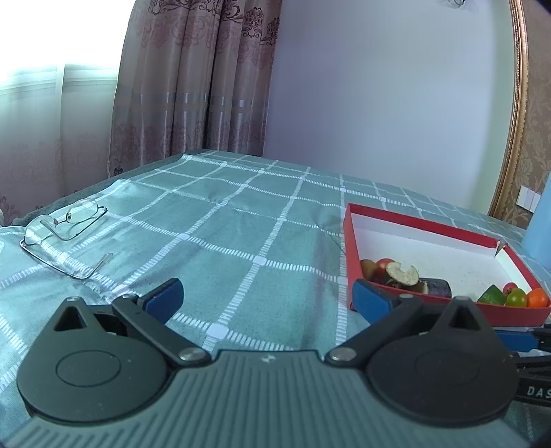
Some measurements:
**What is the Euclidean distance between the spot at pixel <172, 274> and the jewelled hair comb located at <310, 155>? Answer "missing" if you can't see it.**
missing

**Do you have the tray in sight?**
yes

